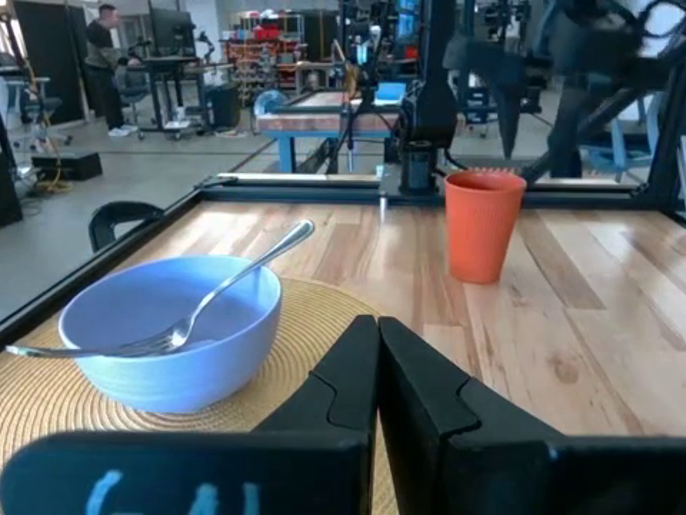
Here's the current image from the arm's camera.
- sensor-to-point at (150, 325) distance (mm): 393
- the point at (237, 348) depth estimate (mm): 305
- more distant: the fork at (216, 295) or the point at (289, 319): point at (289, 319)
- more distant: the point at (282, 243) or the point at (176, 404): point at (282, 243)
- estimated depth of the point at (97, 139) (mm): 5218
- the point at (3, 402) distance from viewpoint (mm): 363
